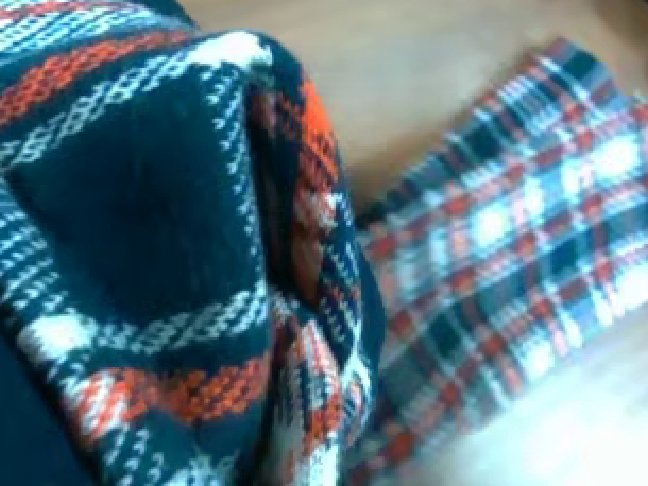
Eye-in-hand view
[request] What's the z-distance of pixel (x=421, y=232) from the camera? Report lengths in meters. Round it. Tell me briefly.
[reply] About 0.32 meters from the camera.
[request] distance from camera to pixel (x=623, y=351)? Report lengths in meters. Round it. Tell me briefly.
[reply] I'd say 0.42 meters.
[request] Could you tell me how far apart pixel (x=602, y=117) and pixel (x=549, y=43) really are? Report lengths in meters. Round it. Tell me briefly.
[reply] About 0.07 meters.
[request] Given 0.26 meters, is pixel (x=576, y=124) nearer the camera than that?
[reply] No.
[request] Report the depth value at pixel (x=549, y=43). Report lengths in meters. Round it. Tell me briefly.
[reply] Estimated at 0.43 meters.
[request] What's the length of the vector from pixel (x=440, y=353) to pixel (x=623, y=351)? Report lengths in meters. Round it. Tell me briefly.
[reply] Close to 0.15 meters.
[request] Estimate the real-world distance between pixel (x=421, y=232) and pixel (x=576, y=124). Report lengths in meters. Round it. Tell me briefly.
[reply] Around 0.12 meters, point to point.
